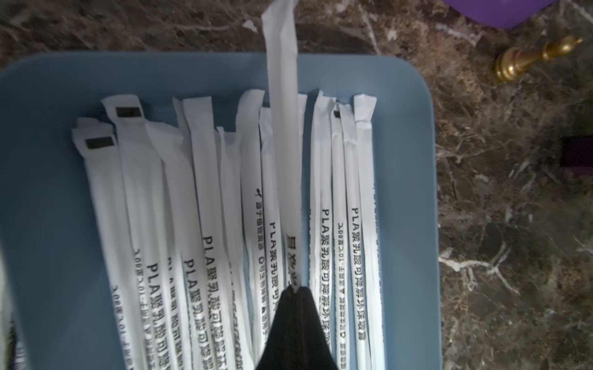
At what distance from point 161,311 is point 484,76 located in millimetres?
279

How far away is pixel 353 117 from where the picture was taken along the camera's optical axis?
0.451ft

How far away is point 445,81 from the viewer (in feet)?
0.533

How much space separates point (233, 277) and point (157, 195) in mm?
59

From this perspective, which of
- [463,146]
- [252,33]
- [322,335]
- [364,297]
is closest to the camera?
[322,335]

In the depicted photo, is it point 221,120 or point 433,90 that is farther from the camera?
point 433,90

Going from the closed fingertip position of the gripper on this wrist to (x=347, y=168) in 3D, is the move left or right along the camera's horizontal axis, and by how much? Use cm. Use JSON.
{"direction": "right", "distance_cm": 3.7}

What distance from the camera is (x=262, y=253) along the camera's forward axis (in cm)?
12.5

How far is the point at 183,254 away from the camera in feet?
0.365

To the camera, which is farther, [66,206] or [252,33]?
[252,33]

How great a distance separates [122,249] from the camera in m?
0.106

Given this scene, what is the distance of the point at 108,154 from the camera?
0.102m

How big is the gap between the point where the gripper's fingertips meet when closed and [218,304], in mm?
50

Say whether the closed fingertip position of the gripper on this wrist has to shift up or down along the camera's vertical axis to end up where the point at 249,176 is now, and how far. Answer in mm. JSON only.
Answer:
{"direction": "up", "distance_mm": 52}

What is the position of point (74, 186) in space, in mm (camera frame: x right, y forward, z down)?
(-103, 98, 3)

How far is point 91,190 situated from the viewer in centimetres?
10.1

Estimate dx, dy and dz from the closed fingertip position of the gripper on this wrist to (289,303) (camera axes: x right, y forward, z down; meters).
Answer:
(-0.001, -0.013, -0.004)

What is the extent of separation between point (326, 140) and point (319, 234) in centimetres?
5.7

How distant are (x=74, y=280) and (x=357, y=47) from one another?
202 millimetres

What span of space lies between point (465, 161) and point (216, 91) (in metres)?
0.196

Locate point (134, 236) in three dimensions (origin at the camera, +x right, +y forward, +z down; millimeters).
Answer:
(-81, 108, 28)

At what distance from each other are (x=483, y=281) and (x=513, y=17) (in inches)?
8.02

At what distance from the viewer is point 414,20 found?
0.501ft

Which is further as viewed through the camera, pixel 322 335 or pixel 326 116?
pixel 326 116

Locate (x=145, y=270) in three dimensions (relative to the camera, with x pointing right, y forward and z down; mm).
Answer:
(-77, 110, 45)

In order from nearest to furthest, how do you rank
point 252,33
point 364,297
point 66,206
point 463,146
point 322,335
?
point 322,335
point 66,206
point 252,33
point 364,297
point 463,146

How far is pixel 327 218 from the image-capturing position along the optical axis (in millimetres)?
135
